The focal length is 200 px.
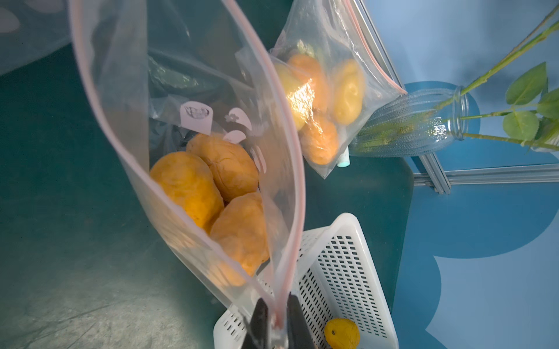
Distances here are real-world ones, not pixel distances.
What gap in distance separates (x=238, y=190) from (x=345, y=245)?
7.60 inches

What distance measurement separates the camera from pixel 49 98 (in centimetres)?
16.6

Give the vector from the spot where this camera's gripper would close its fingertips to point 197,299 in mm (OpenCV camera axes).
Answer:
(-98, 80, 148)

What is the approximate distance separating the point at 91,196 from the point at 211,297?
0.558 feet

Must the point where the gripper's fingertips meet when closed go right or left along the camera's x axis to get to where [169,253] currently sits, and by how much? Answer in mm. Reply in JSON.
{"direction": "left", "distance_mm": 122}

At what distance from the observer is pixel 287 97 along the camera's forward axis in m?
0.25

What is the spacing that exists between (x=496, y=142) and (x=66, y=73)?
2.668 ft

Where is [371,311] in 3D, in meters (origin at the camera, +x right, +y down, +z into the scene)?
(0.168, 0.205, 0.343)

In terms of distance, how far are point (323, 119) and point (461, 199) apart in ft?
1.97

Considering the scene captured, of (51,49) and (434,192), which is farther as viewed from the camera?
(434,192)

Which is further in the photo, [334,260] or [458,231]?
[458,231]

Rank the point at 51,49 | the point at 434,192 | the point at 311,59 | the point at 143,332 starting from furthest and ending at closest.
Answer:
the point at 434,192 > the point at 311,59 > the point at 143,332 > the point at 51,49

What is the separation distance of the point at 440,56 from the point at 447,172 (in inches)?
16.31

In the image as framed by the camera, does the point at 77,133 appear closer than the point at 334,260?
Yes

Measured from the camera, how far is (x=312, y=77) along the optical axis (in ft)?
0.86

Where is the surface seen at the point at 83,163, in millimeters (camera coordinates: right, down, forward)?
(-177, -21, 179)

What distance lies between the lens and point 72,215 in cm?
17.5

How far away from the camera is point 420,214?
64.3 centimetres

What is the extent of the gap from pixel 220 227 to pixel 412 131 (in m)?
0.33

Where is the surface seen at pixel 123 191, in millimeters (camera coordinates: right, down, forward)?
(-154, 4, 197)

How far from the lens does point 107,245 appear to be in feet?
0.62

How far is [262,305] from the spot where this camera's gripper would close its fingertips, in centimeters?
1.3

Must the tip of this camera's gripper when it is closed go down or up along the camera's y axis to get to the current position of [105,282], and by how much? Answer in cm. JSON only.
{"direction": "down", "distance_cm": 3.7}

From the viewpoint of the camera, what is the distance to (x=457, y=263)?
0.55m

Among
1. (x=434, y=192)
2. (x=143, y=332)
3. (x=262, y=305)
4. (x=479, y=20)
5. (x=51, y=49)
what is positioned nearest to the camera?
(x=262, y=305)

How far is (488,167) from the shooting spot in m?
0.57

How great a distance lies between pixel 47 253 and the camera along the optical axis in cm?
16.7
